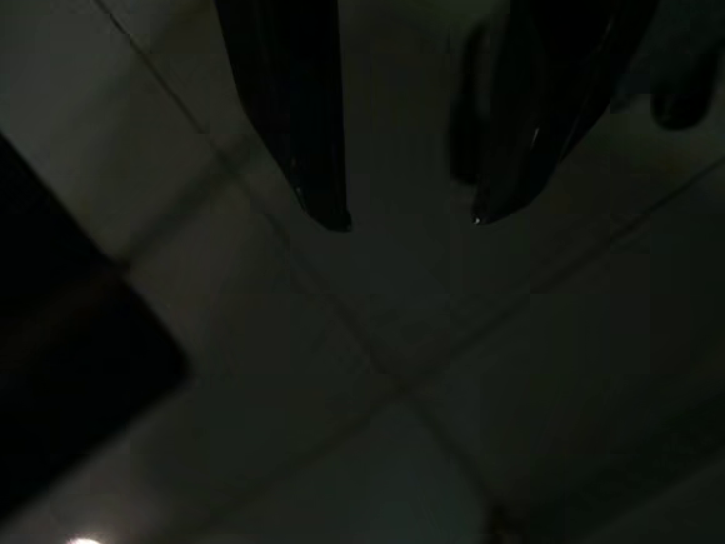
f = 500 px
[INFO] nearest pick (the surface at (146, 489), the surface at (284, 209)): The surface at (284, 209)
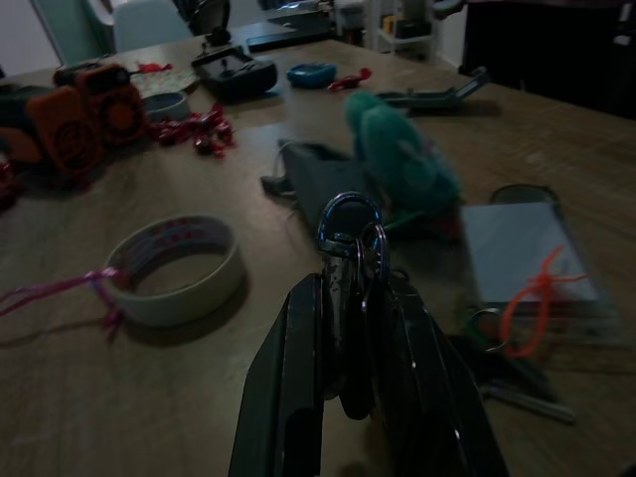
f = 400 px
[INFO] nearest pick (the surface at (592, 454), the surface at (424, 157)): The surface at (592, 454)
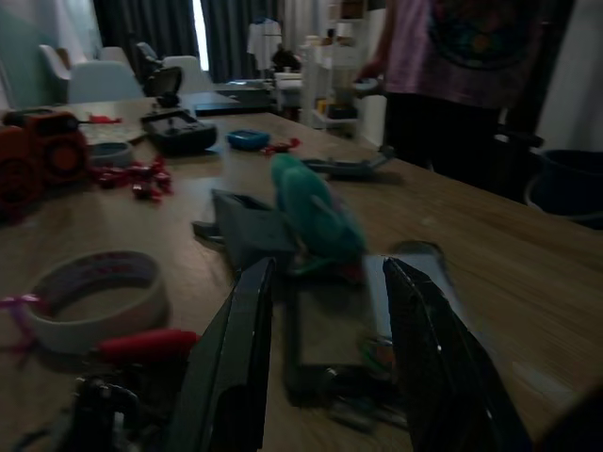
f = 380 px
[INFO] nearest pick (the surface at (224, 108), the surface at (337, 264)): The surface at (337, 264)
